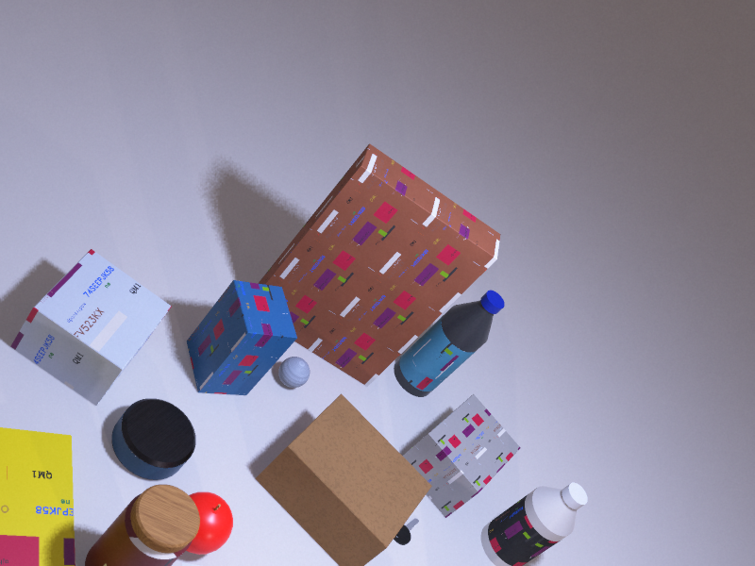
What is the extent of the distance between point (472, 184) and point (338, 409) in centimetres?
80.8

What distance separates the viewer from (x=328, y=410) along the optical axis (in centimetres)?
111.1

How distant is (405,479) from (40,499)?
41.1cm

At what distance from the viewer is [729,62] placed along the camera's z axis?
3.532 metres

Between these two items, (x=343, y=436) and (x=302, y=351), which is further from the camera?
(x=302, y=351)

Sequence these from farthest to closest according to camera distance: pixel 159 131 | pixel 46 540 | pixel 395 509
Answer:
1. pixel 159 131
2. pixel 395 509
3. pixel 46 540

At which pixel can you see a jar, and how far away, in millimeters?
(148,530), 828 millimeters

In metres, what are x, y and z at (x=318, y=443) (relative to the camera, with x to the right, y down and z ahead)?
(-0.067, 0.182, 1.069)

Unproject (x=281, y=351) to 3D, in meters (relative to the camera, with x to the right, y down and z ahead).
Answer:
(-0.111, 0.079, 1.098)

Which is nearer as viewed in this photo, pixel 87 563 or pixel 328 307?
pixel 87 563

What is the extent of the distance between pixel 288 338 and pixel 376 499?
0.207m

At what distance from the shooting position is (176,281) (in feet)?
3.972

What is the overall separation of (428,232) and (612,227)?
1037 millimetres

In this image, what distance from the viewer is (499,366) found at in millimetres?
1498

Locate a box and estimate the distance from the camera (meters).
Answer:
(378,265), 1.163 meters

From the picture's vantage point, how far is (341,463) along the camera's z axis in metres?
1.070

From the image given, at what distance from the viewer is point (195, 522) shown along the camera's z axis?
861mm

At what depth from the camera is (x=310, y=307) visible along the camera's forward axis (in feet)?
4.018

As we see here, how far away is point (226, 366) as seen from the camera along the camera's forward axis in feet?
3.569
